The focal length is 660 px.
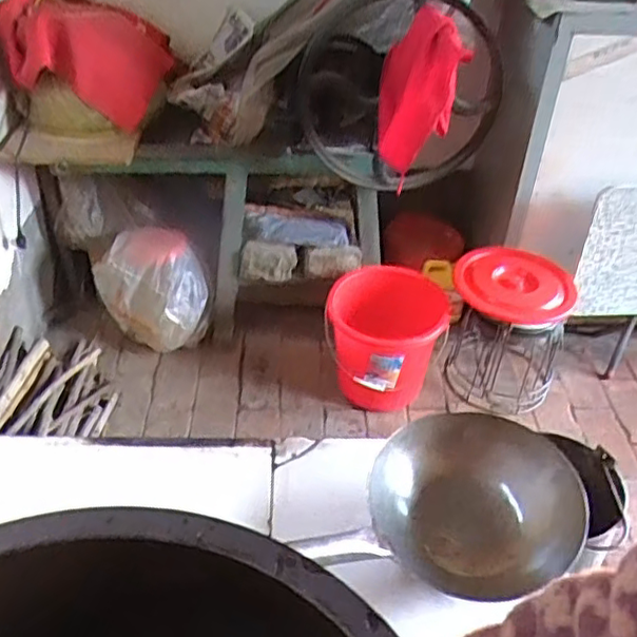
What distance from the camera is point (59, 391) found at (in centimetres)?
157.5

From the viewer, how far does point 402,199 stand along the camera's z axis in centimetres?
164.5

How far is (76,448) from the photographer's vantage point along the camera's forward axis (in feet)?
2.42

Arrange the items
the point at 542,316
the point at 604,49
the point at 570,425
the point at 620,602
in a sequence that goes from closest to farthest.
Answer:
the point at 620,602
the point at 604,49
the point at 542,316
the point at 570,425

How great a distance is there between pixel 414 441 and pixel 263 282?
1068mm

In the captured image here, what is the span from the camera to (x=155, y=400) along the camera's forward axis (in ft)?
5.50

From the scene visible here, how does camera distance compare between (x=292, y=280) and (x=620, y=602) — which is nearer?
(x=620, y=602)

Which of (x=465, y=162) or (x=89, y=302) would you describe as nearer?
(x=465, y=162)

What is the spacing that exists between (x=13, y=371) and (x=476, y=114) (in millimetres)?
1242

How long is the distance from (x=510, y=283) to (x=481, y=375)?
1.001ft

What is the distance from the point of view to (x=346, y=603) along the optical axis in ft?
1.71

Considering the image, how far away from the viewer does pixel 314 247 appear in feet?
5.61

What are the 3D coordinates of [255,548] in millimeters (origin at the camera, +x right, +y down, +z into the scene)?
(-51, 188, 544)

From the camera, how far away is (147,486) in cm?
73.9

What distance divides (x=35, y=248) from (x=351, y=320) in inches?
32.23

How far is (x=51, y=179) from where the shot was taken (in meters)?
1.68

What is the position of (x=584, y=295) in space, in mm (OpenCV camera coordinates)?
(648, -55, 1618)

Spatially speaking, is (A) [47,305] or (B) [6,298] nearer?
(B) [6,298]

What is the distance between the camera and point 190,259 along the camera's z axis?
5.568ft

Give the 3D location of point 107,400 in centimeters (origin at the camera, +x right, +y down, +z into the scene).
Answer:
(-51.6, 20.0, 162.3)

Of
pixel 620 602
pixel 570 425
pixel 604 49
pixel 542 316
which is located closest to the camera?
pixel 620 602

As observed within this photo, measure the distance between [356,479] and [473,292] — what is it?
0.91 m

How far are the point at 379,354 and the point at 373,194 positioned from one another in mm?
392
